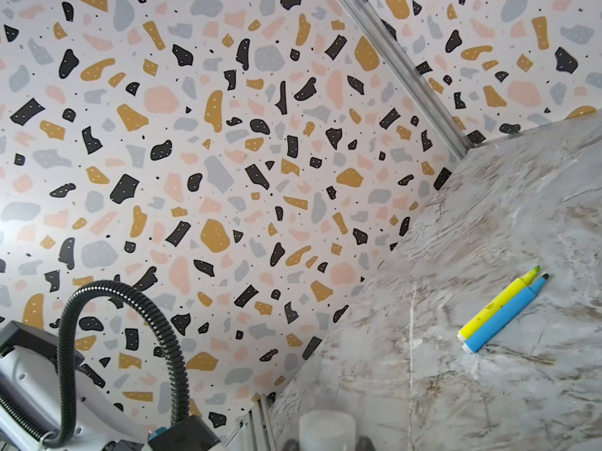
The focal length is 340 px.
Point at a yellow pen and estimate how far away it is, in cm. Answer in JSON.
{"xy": [521, 283], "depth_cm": 40.2}
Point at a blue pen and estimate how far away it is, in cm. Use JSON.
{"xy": [508, 312], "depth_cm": 39.2}
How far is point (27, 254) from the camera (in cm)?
62.4
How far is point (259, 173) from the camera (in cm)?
72.7
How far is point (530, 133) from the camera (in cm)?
64.5
